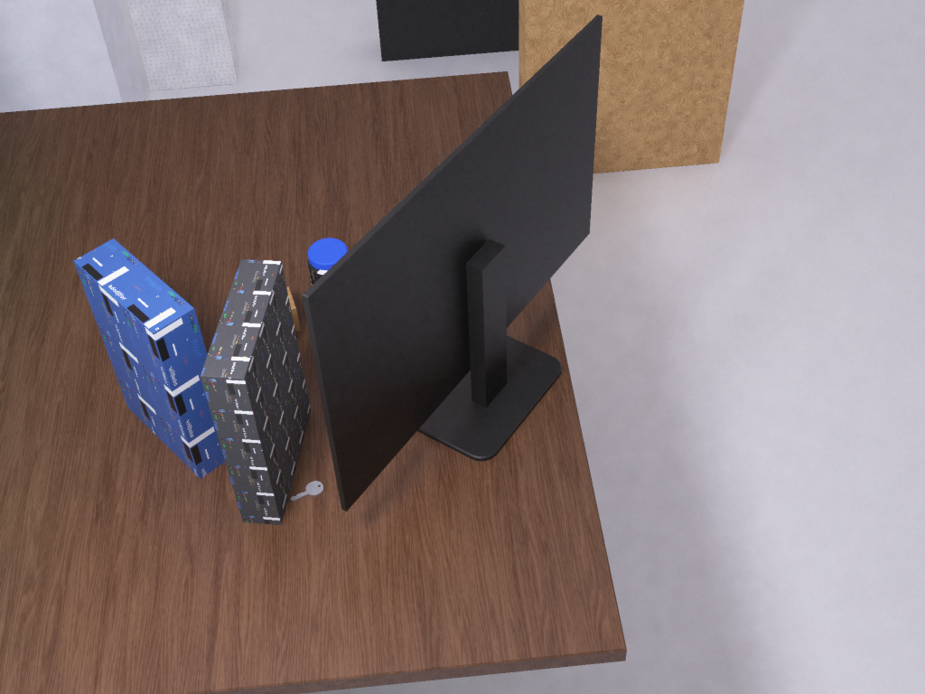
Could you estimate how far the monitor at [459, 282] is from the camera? Around 1.53 metres
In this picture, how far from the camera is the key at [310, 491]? Around 1.62 metres
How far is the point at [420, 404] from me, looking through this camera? Around 1.57 metres
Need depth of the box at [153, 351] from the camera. Around 1.48 metres
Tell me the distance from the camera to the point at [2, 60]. Around 2.94 metres
